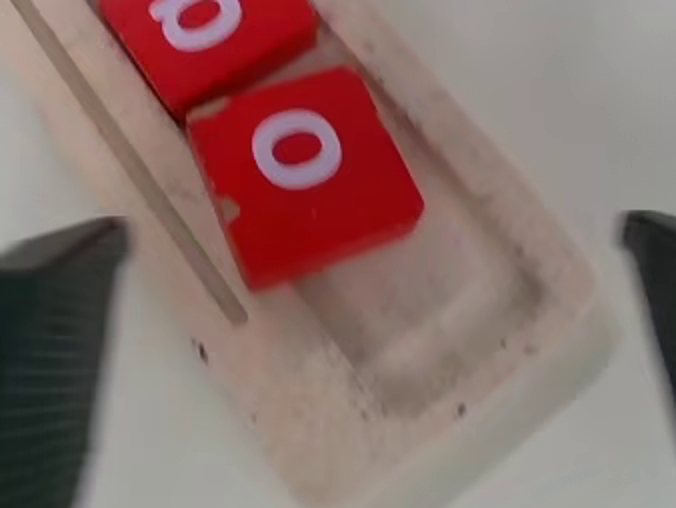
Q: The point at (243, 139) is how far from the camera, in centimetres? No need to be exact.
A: approximately 12 cm
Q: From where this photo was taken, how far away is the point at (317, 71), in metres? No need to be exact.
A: approximately 0.13 m
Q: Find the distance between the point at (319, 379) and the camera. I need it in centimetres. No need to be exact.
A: approximately 12 cm
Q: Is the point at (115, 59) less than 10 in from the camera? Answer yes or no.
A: yes
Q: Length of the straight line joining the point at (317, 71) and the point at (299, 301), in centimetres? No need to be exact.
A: approximately 4 cm
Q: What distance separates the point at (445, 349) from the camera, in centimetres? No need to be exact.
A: approximately 12 cm
